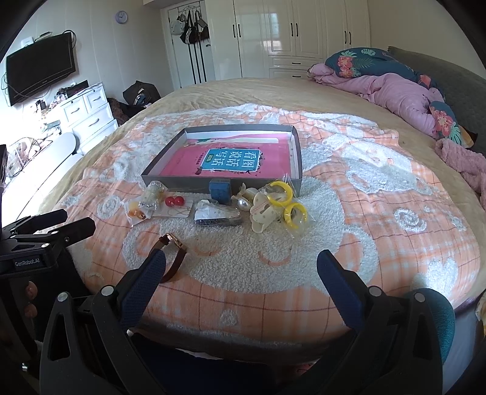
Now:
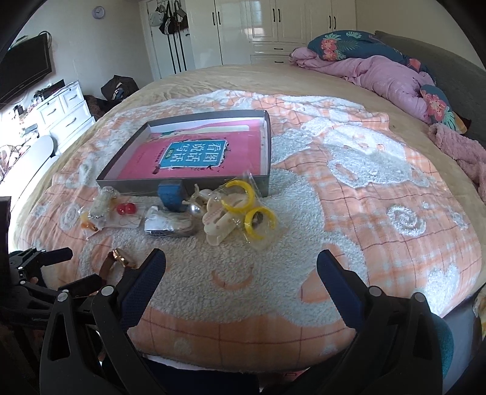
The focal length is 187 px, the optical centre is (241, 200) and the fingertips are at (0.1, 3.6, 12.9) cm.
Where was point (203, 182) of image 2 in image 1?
[247, 182]
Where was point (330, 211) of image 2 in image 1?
[348, 209]
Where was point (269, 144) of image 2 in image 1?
[299, 155]
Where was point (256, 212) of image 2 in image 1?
[293, 207]
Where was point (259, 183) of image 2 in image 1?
[294, 185]
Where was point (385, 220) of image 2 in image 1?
[391, 219]
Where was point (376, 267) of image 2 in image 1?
[385, 253]
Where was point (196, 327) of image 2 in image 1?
[244, 297]
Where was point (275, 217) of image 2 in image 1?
[307, 212]
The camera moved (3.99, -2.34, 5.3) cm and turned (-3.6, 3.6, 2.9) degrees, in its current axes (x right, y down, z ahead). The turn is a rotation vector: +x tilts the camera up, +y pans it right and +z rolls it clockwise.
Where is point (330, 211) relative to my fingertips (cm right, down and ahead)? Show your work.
Same point in image 1: (348, 209)
Lens distortion: large, but it has little effect on this depth
Corrected for the turn = (348, 209) rotated by (3.6, -3.6, -2.9) degrees = (333, 192)
Disparity in y = 192 - 211 = -19 px
Pixels from centre = 192 - 200 = -8 px
Depth = (focal length · move down - pixels from centre · move ahead) / disparity = (187 · (-2.34) - (-8) · 5.3) / (-19) = (-437.58 - (-42.4)) / (-19) = -395.18 / (-19) = 20.8 cm
Right of the camera ≈ 10.7 cm
Down from the camera ≈ 1.3 cm
From the fingertips = (right, down, depth) - fingertips = (10.7, 1.3, 20.8) - (0.1, 3.6, 12.9) = (10.6, -2.3, 7.9) cm
Between the fingers? no
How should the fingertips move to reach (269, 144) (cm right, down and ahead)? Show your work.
Same point in image 1: (299, 155)
Lens distortion: too large to triangulate
Estimated depth ≈ 28.8 cm
Right of the camera ≈ 4.5 cm
Down from the camera ≈ -9.0 cm
From the fingertips = (right, down, depth) - fingertips = (4.5, -9.0, 28.8) - (0.1, 3.6, 12.9) = (4.4, -12.6, 15.9) cm
Between the fingers? no
